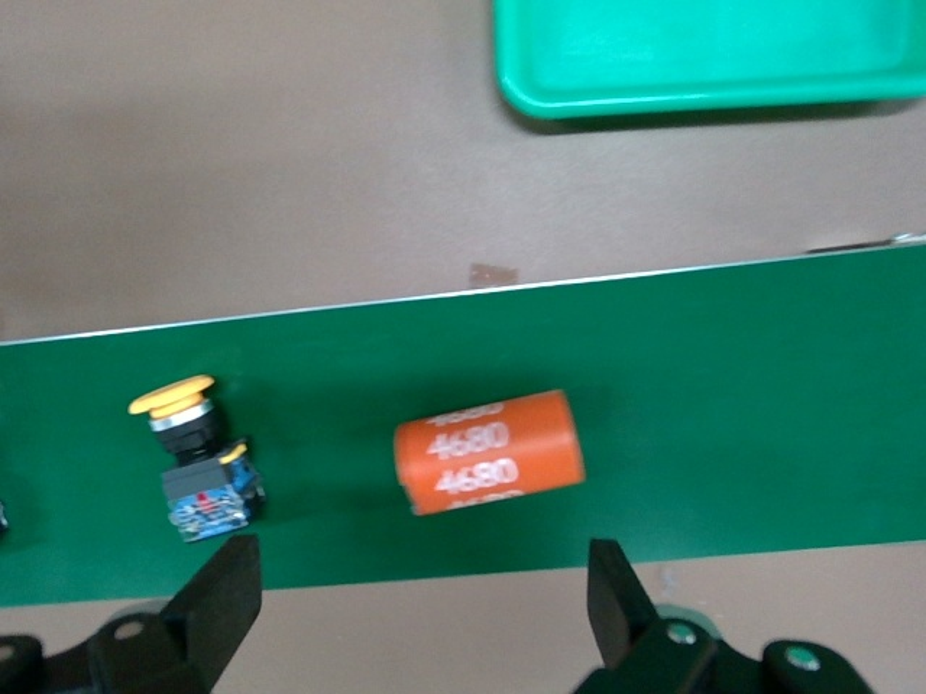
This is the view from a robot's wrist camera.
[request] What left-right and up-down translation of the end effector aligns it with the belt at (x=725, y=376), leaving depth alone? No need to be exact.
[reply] right: 14 cm, then up: 3 cm
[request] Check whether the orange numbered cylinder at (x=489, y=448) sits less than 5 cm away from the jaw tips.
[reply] no
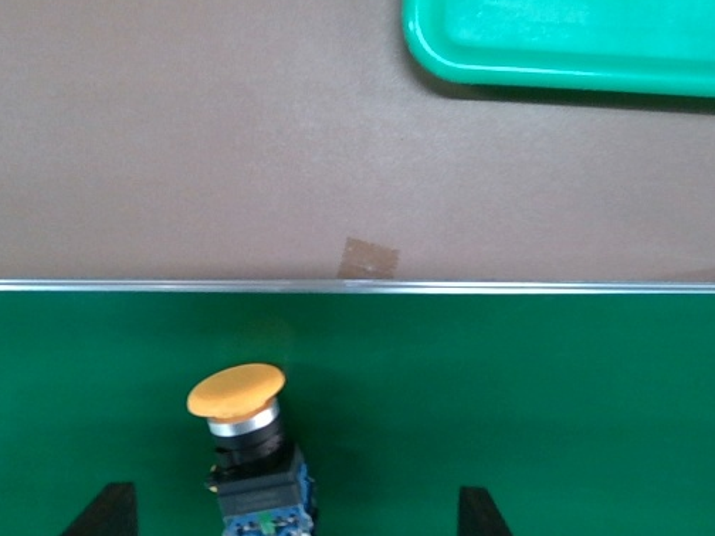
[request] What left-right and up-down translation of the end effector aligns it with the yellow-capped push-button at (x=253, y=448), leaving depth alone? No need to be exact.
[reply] left: 2 cm, then up: 0 cm
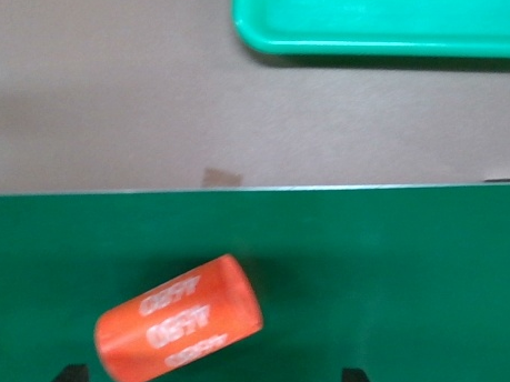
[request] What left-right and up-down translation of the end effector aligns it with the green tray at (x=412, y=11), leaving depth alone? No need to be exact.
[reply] right: 13 cm, then up: 19 cm
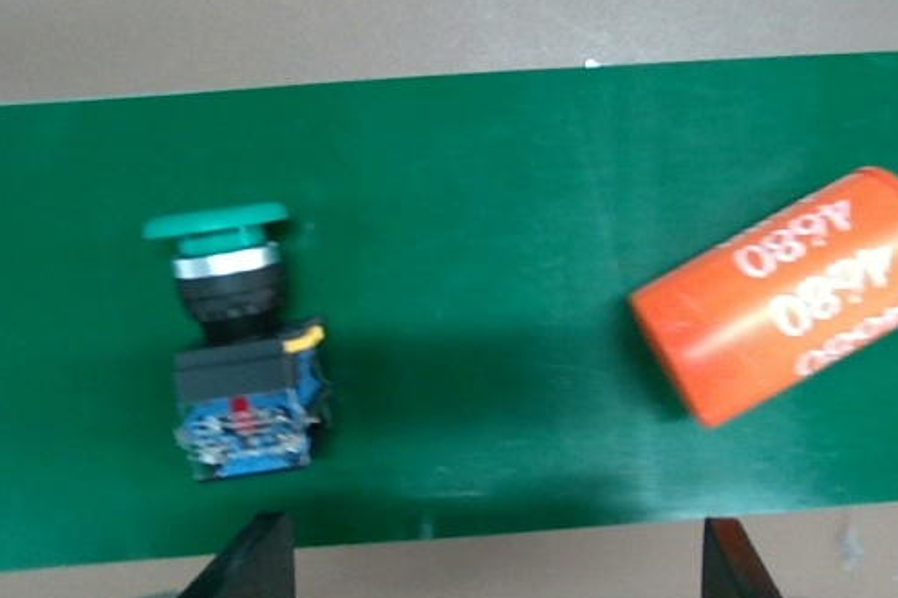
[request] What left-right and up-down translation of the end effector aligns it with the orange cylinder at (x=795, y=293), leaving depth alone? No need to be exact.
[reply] right: 8 cm, then up: 5 cm
